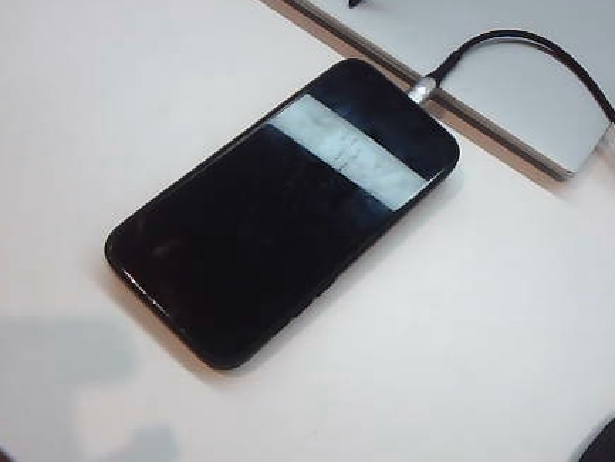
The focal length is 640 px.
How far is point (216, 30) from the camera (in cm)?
35.1
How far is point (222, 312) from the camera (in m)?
0.274
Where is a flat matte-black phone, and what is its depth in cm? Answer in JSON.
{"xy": [281, 208], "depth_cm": 29.6}
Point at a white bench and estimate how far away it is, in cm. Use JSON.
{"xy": [465, 380], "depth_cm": 28.9}
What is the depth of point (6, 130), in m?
0.306
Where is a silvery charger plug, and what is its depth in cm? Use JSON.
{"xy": [425, 91], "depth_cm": 33.4}
